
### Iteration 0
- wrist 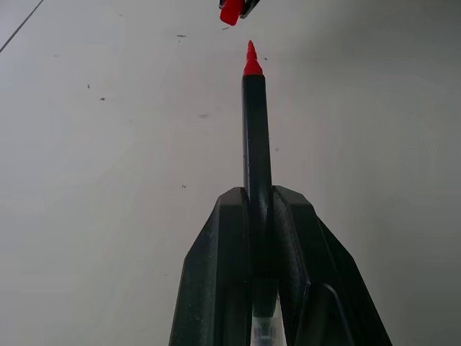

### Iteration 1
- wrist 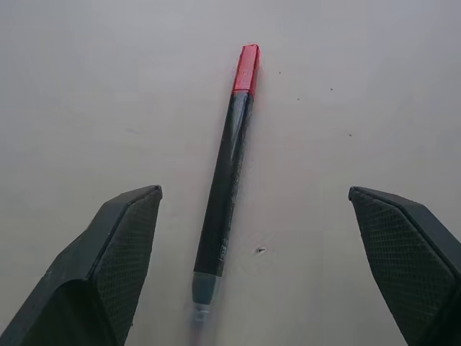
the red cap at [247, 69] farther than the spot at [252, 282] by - 0.04 metres
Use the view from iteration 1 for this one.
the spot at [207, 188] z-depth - 0.13 metres
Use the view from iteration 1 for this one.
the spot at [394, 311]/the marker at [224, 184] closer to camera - the spot at [394, 311]
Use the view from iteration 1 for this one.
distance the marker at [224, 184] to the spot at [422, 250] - 0.07 metres
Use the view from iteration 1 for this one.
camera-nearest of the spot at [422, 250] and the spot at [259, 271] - the spot at [422, 250]
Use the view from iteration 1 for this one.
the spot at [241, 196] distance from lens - 0.12 metres
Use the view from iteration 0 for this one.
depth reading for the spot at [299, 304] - 0.06 metres
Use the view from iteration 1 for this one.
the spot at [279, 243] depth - 0.11 metres
